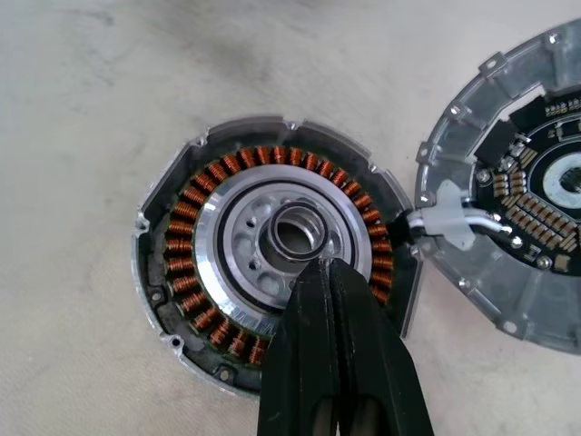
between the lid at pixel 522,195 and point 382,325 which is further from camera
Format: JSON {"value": "lid at pixel 522,195"}
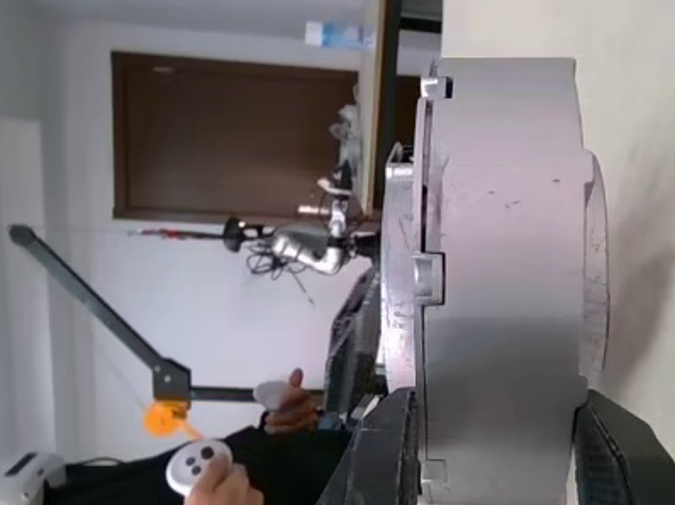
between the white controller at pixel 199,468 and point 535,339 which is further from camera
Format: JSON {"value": "white controller at pixel 199,468"}
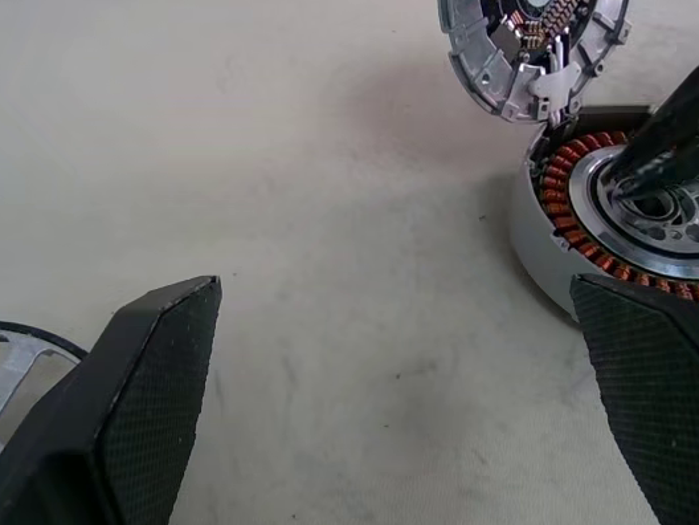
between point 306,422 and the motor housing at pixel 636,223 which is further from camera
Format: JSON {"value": "motor housing at pixel 636,223"}
